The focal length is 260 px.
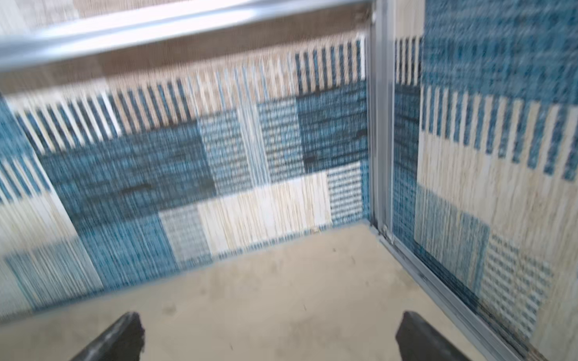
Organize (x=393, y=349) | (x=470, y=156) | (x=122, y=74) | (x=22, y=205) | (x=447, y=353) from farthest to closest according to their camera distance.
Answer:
(x=22, y=205) > (x=122, y=74) > (x=470, y=156) > (x=393, y=349) > (x=447, y=353)

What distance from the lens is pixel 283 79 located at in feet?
1.50

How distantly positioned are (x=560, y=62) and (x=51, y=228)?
69.8 centimetres

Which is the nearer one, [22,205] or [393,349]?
[393,349]

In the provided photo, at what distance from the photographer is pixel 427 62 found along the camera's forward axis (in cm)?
38.1

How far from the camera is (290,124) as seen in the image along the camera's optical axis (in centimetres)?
48.1

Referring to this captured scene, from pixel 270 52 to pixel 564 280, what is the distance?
44.5cm

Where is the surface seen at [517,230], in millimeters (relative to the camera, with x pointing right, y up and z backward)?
(252, -52, -314)

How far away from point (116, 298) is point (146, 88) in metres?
0.34

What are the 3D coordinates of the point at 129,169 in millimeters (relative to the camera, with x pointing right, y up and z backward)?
(-275, 18, -438)

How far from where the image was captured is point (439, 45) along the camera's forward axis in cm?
35.8

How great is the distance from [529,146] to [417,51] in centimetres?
18.9

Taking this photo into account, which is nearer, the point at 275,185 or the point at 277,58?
the point at 277,58

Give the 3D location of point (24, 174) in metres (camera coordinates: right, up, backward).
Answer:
(-0.427, 0.009, -0.396)

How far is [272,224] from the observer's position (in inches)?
21.42

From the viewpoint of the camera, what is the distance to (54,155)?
1.307 ft

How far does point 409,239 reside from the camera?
0.52 m

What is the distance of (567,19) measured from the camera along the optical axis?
233 mm

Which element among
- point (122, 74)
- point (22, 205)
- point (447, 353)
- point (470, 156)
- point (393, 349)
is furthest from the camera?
point (22, 205)

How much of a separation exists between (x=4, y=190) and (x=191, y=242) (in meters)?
0.31

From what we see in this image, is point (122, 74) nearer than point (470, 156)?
No

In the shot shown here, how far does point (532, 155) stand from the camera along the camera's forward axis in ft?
0.92

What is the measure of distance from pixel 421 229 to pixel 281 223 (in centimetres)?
25.6
